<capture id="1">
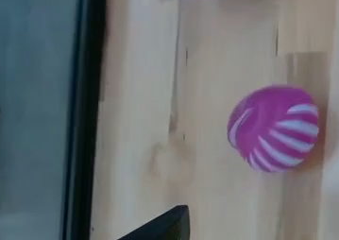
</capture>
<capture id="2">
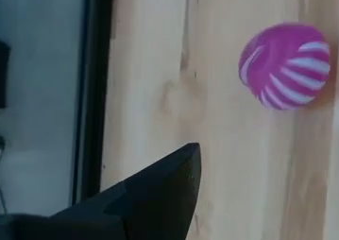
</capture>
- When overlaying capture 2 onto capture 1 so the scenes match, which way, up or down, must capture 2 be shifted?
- down
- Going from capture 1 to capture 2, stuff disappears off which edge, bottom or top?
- top
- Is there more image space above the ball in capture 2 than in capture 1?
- no
